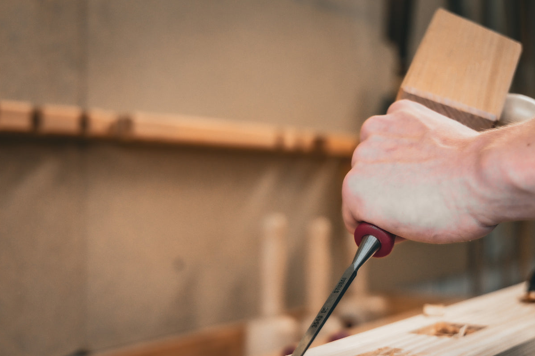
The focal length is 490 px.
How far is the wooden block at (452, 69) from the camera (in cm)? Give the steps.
Endpoints: (416, 51), (509, 88)
Actual size ≈ 8.8 cm
Size in the image = √((509 - 416)² + (88 - 51)²) = 100 px
Depth = focal length × actual size / size in the image = 490 × 8.8 / 100 = 43.1 cm
